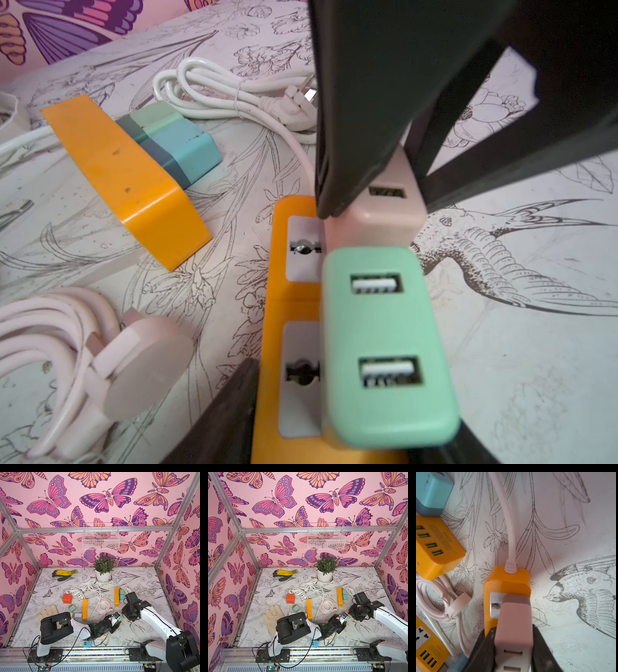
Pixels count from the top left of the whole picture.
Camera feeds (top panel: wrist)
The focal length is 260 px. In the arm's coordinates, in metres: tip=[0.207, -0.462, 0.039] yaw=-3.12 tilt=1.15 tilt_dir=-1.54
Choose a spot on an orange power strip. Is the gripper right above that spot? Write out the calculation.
Orange power strip: at (269, 322)
Where the gripper would land: (335, 389)
Gap right in the image ≈ -0.021 m
Gap up in the image ≈ 0.012 m
Image right, in the arm's axes = (cos(yaw), sin(yaw)) = (cos(-3.12), sin(-3.12)) = (-1.000, -0.022)
Image up, in the arm's axes = (-sin(yaw), cos(yaw)) = (0.022, -1.000)
Move = gap right · image right + gap up · image up = -0.021 · (-1.000, -0.022) + 0.012 · (0.022, -1.000) = (0.021, -0.012) m
New position = tip + move = (0.207, -0.462) + (0.021, -0.012) = (0.228, -0.474) m
Length of the move = √(0.021² + (-0.012)²) = 0.024 m
Lined up (within 0.02 m)? 0.024 ≥ 0.02, so no
